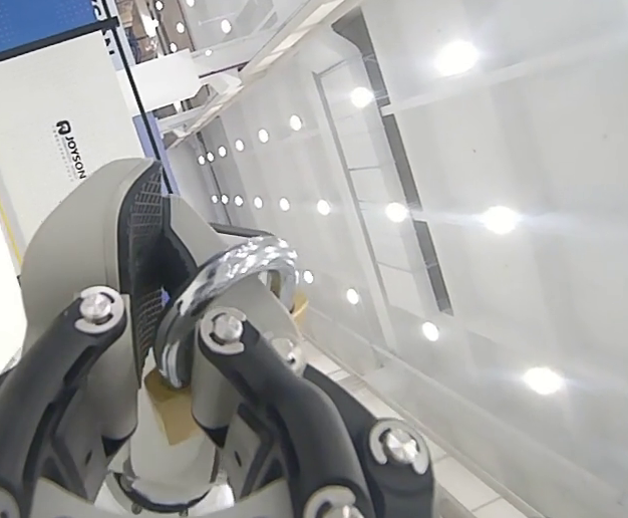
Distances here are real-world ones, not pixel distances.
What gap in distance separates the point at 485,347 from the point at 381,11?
5086mm

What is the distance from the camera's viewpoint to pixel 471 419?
8671mm

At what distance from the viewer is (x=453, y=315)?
323.36 inches

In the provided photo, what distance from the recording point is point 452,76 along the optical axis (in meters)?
6.658

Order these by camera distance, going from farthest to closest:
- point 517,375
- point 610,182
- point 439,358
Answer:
point 439,358, point 517,375, point 610,182

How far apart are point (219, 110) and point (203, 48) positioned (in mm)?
1509

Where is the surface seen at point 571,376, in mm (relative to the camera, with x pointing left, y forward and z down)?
(-3120, 7069, 1443)

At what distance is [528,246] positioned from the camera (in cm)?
680.6

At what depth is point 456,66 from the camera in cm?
655.6

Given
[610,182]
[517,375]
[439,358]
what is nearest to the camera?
[610,182]

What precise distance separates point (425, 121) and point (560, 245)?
7.485 ft

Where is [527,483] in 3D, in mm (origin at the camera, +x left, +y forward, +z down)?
(-3089, 8386, 3318)

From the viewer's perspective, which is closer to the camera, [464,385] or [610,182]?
[610,182]

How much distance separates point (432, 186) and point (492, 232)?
103.2cm

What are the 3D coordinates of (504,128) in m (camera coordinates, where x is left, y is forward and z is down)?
(-2.232, 6.407, -1.572)

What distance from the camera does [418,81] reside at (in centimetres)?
703.9

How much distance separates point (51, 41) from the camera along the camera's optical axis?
8.919ft

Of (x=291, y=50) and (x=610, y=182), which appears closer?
(x=610, y=182)

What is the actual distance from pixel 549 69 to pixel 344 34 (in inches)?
120.48

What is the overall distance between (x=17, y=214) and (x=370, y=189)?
615.9cm

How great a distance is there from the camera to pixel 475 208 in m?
7.191

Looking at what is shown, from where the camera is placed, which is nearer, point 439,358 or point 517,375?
point 517,375

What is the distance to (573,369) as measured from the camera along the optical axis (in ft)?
22.988
